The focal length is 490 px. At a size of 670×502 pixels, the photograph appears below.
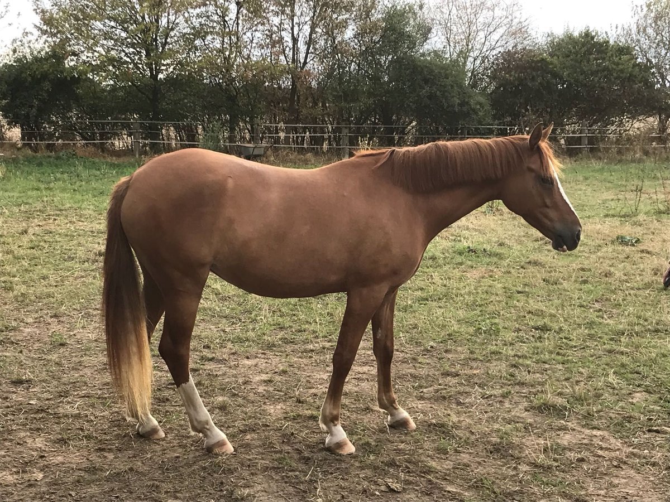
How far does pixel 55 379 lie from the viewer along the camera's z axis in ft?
11.2

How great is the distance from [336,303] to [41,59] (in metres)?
14.4

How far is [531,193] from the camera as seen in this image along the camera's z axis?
2.84m

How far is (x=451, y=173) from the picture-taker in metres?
2.79

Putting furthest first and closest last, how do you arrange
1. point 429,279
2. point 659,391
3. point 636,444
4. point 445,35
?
point 445,35, point 429,279, point 659,391, point 636,444

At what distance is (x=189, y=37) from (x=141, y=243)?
1469cm

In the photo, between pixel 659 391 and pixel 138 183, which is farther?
pixel 659 391

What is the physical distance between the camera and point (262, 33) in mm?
16422

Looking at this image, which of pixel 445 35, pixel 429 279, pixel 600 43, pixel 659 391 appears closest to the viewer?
pixel 659 391

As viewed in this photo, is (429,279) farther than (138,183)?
Yes

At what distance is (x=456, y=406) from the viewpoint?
3205 mm

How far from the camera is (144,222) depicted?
8.22ft

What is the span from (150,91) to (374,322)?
1478 cm

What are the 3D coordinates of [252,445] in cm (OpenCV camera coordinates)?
(-46, 109, 278)

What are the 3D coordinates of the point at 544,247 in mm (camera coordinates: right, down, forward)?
(2854, -42, 6719)

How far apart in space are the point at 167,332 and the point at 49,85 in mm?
14881

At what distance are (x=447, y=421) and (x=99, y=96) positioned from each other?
15518mm

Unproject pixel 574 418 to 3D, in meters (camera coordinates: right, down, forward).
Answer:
(1.47, 1.03, 3.03)

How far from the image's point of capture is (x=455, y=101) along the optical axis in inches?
647

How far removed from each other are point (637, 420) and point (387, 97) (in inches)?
600

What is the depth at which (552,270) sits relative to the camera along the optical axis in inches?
226

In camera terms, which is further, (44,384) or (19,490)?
(44,384)

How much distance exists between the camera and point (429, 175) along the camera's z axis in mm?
2793
